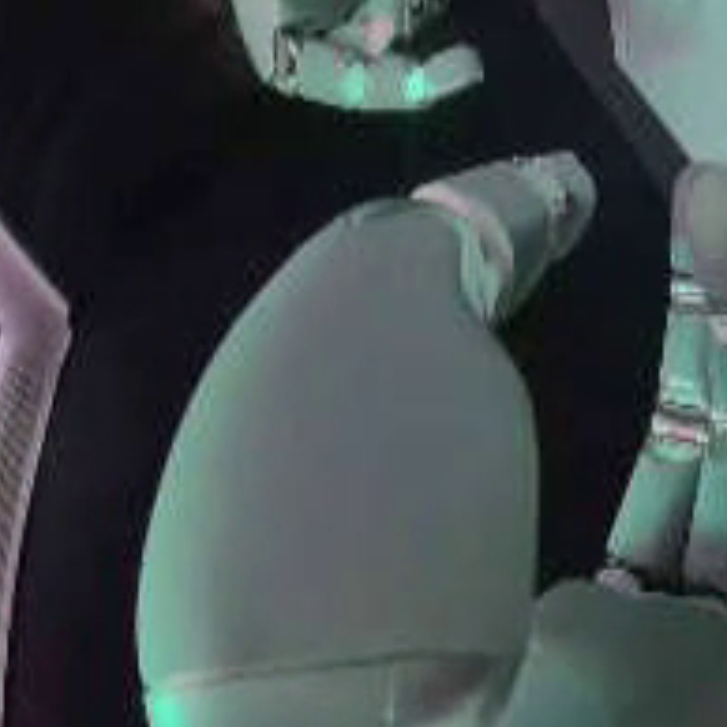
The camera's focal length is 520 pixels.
sensor-to-point at (586, 16) distance ... 410 millimeters
which farther the point at (631, 46) or the point at (695, 136) ... The point at (631, 46)
the point at (635, 13) z-depth ... 293 millimeters
Euclidean distance the point at (695, 136) to the point at (635, 13) ... 94 millimeters
spatial distance the point at (586, 16) to the point at (631, 46) ... 112 millimeters
